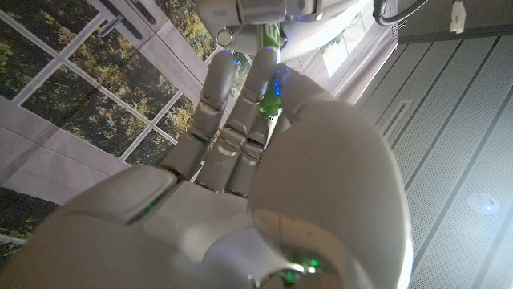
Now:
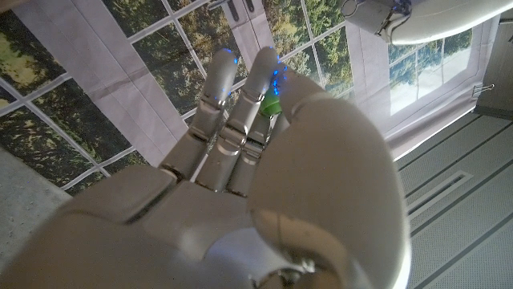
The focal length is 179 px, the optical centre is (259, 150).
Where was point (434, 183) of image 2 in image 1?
[385, 118]
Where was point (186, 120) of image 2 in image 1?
[127, 160]
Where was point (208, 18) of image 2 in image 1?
[105, 45]
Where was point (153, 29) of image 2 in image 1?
[41, 79]
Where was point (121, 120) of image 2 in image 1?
[48, 190]
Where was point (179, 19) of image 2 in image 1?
[70, 58]
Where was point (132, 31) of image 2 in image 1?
[14, 91]
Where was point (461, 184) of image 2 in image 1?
[405, 111]
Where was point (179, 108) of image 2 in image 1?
[113, 152]
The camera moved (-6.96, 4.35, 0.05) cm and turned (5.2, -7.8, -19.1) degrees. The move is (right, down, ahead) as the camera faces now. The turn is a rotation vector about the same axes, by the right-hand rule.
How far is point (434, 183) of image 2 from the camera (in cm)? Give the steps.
Same point in image 1: (385, 118)
Lens distortion: small
Without the rotation = (385, 118) rotated by (-5.2, 7.8, 19.1) degrees = (426, 184)
Disparity in x = 426 - 434 = -8 px, too small to triangulate
Depth by eye ~ 136.9 cm
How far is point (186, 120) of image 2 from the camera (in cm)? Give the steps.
Same point in image 1: (127, 160)
Lens distortion: small
Without the rotation = (127, 160) rotated by (-5.2, 7.8, 19.1) degrees = (162, 138)
Disparity in x = 162 - 186 = -24 px
Pixels from centre = 162 - 259 = -97 px
Depth = (focal length * move right - pixels from centre * move ahead) / disparity = (179 * (-6.96) - (-97) * 0.05) / (-24) = (-1245.84 - (-4.85)) / (-24) = -1240.99 / (-24) = 51.7 cm
